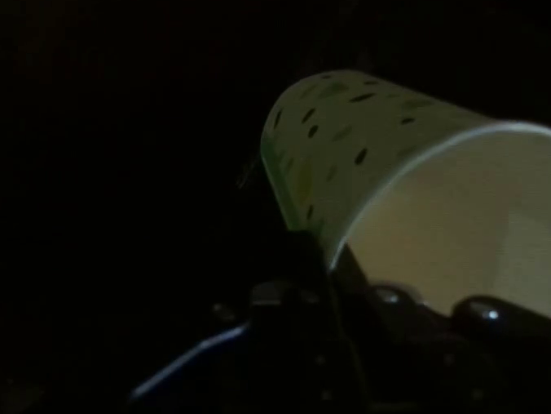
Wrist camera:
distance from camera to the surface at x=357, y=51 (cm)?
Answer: 33
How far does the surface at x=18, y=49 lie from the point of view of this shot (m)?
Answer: 0.25
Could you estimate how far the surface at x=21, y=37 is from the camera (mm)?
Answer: 250
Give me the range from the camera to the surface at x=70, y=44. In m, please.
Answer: 0.26
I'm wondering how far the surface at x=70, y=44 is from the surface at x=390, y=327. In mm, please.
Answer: 210
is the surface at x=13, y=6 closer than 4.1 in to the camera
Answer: No
